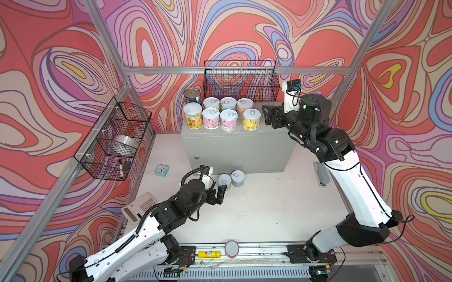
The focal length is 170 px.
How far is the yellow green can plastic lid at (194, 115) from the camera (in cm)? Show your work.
Edge pixels: (192, 101), (195, 129)
Physical span: about 11.7 cm
Apparent span = sqrt((195 - 192)^2 + (129 - 101)^2) = 28 px
Depth = focal length * physical span / apparent span = 170 * 11.7 / 28 = 71.0 cm
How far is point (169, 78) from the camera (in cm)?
97.6
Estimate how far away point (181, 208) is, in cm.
53.8
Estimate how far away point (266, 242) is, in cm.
78.9
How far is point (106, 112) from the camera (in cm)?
77.9
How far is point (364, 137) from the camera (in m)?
0.843
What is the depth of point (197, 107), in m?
0.725
